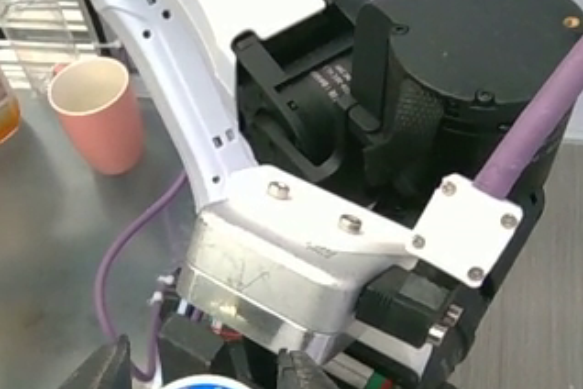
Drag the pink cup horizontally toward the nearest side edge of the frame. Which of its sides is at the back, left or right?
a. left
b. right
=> b
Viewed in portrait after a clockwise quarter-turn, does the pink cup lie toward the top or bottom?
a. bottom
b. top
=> b
